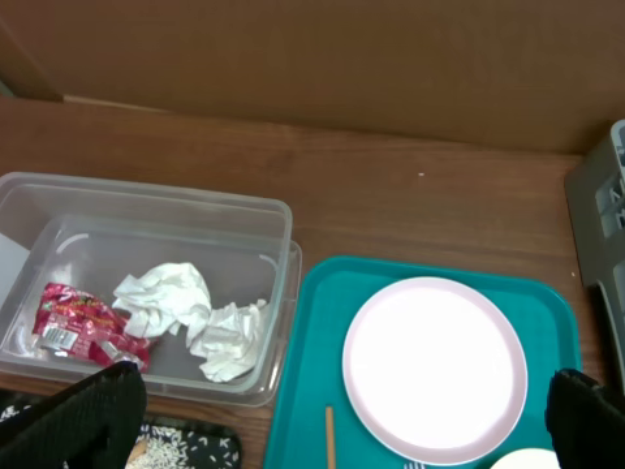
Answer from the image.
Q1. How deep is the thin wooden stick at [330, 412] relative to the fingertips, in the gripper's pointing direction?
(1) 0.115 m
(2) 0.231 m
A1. (2)

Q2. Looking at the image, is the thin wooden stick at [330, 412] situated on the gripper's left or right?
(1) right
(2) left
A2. (2)

